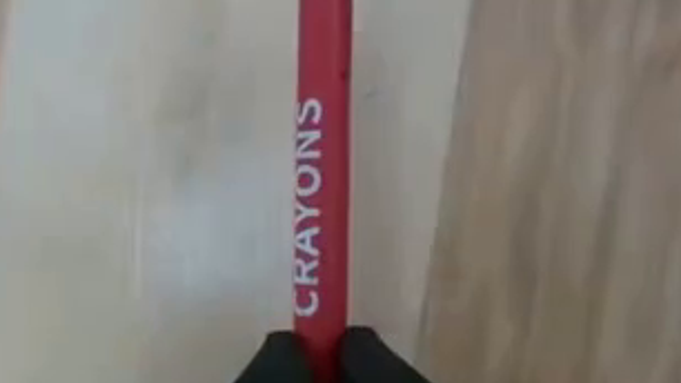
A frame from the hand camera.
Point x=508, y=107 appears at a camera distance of 12.4 centimeters.
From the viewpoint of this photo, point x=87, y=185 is 13.2 centimeters away.
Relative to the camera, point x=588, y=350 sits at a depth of 11.9 centimeters.
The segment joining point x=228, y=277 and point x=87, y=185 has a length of 3.2 centimeters.
